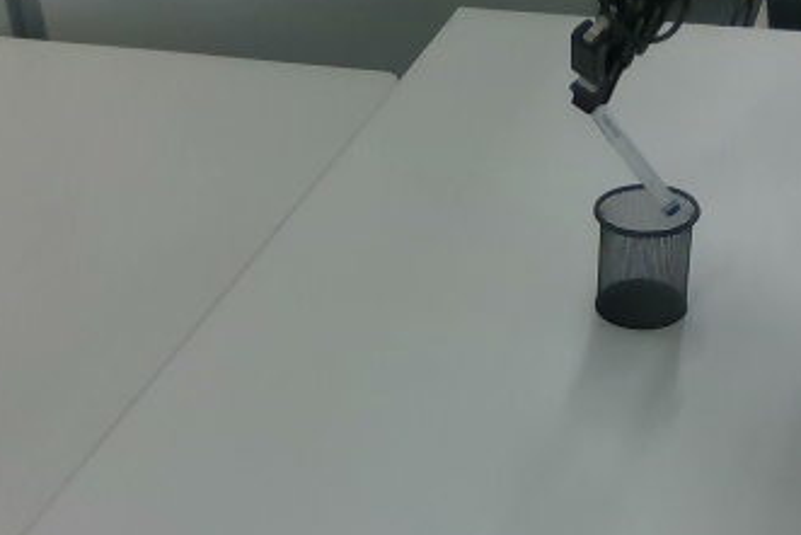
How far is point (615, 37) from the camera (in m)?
1.20
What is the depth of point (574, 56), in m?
1.21
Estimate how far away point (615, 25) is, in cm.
118.1
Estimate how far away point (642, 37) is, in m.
1.23
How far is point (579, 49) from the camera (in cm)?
119.5
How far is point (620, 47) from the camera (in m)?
1.21
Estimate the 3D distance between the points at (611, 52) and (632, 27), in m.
0.03
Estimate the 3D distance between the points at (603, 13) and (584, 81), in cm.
7.8
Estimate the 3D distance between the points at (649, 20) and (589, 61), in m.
0.07
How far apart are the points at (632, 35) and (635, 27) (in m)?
0.007
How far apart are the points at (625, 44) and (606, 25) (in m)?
0.04
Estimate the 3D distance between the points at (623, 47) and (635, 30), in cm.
1.9
